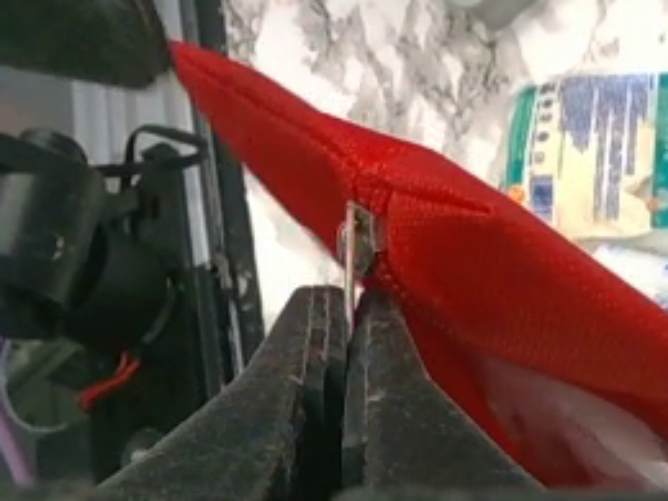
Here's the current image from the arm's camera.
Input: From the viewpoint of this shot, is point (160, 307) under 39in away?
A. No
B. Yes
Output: B
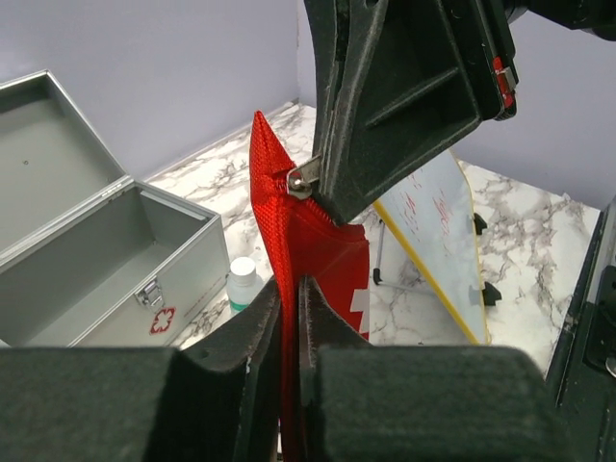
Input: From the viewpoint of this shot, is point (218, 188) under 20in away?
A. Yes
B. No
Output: B
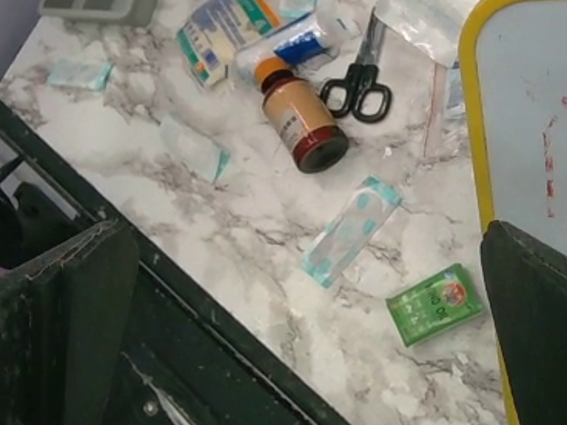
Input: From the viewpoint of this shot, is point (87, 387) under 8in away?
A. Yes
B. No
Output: A
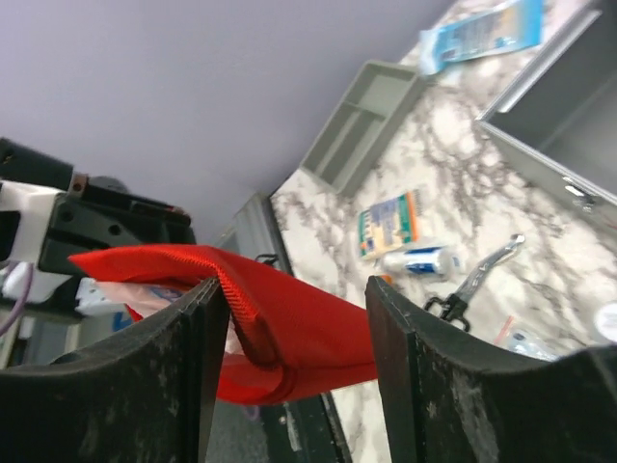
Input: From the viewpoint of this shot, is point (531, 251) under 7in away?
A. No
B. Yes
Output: A
